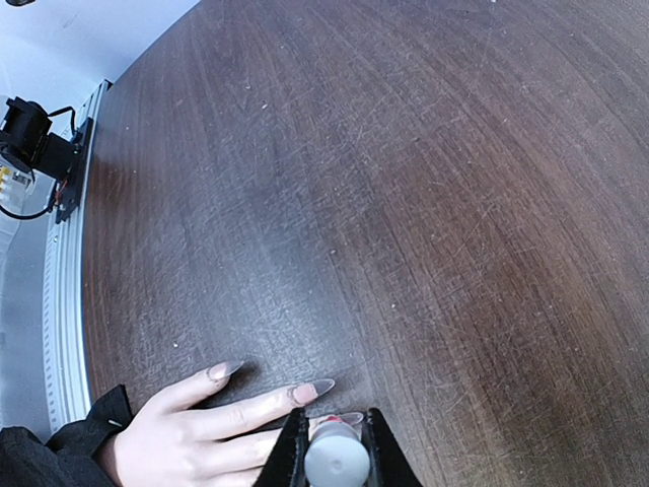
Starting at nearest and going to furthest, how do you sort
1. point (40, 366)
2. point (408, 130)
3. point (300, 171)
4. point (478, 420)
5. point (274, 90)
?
point (478, 420) → point (408, 130) → point (300, 171) → point (274, 90) → point (40, 366)

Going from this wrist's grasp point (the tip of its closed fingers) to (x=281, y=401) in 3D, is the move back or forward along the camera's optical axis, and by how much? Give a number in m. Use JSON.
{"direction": "forward", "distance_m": 0.063}

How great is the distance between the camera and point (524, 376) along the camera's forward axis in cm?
12.9

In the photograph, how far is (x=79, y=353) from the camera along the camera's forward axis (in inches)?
11.30

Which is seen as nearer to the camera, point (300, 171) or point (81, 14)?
point (300, 171)

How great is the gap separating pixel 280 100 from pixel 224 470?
0.841 feet

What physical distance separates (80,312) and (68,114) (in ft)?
1.597

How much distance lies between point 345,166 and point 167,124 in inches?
9.22

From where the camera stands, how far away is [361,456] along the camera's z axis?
66mm

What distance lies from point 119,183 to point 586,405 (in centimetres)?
44.7

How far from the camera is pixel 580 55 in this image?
15.6 cm

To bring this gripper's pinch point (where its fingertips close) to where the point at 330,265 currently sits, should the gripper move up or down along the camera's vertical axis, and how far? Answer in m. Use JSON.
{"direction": "up", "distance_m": 0.041}

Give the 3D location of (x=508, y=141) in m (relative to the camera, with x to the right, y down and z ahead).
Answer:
(0.098, -0.054, 0.165)

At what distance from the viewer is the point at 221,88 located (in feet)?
0.985

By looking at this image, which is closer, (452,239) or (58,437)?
(452,239)

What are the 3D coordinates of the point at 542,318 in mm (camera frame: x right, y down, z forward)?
(97, 35, 134)

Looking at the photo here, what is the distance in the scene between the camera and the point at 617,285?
0.394 ft

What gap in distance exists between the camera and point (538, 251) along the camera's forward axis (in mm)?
143

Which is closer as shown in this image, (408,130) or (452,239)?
(452,239)

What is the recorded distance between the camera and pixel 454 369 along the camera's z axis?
0.145 meters

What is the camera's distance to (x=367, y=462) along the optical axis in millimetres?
64

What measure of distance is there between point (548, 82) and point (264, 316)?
223 millimetres

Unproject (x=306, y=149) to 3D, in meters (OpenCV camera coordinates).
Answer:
(-0.015, -0.061, 0.225)

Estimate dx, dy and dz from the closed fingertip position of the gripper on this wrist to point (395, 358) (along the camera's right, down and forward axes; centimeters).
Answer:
(3.1, 0.2, 6.7)

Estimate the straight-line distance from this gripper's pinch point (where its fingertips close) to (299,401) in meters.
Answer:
0.068

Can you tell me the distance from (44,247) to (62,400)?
0.857 feet

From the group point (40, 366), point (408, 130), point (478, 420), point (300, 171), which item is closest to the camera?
point (478, 420)
